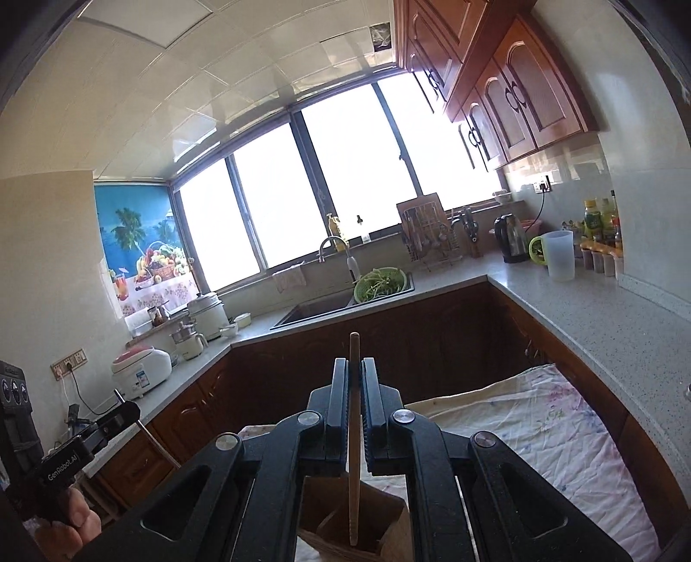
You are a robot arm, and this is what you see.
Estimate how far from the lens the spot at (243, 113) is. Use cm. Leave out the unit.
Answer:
152.9
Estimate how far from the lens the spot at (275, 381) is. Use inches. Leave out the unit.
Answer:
56.7
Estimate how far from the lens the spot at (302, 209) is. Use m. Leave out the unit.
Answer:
1.908
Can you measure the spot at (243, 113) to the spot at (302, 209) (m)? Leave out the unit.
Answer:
0.929
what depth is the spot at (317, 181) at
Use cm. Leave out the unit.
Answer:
181.2
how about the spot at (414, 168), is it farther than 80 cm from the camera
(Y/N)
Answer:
Y
